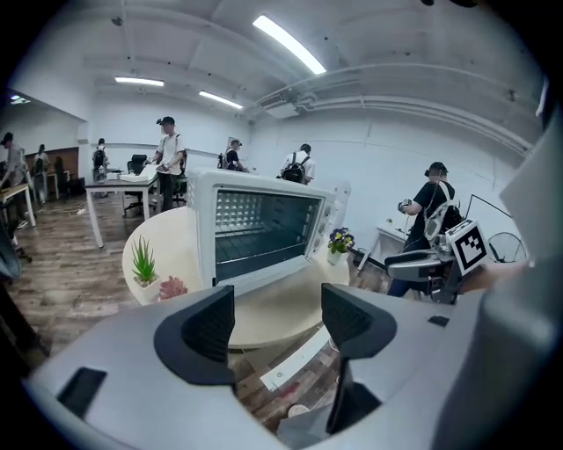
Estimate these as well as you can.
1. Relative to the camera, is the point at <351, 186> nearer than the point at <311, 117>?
yes
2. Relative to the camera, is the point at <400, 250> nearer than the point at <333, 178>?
yes
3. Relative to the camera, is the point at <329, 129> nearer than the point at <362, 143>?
no
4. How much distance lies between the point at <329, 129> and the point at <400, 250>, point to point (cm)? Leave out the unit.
289
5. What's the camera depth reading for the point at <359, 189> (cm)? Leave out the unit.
231
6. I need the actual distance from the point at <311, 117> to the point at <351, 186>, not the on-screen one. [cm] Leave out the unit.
216
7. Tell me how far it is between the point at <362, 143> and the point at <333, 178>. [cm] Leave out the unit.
94
